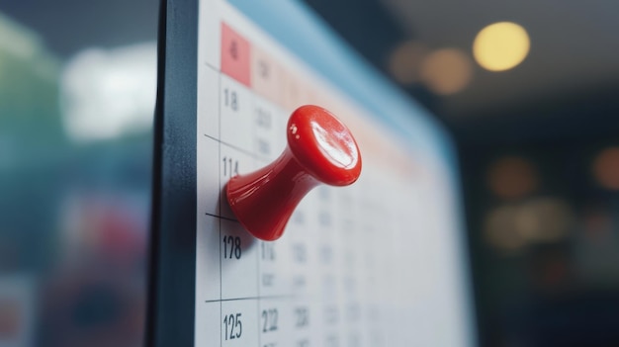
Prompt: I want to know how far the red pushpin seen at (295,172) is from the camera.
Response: roughly 6.1 cm

